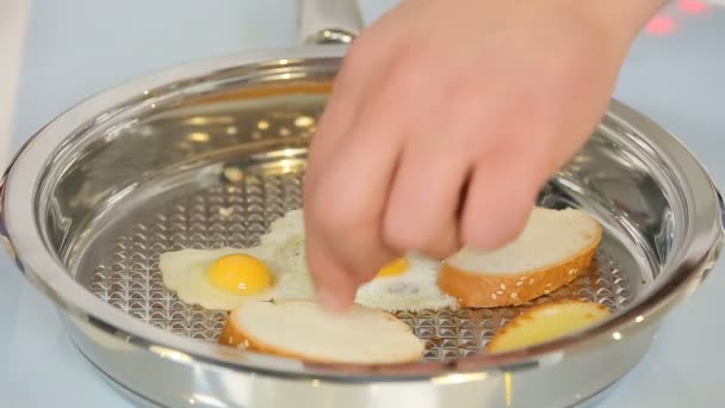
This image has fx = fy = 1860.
(1) The egg yolk seen at <240, 274>, length end to end? I need it in cm.
Solution: ~2.3 cm.
(2) How long is the bread slice seen at <321, 332>? I need it in cm.
Solution: ~6.8 cm.
(3) Depth of the egg yolk seen at <240, 274> from the viewer? I need it in cm.
Solution: ~68.6 cm.
(4) What's the distance between the bread slice seen at <321, 332> and the egg yolk seen at <240, 274>? I need it in cm.
Solution: ~6.8 cm.
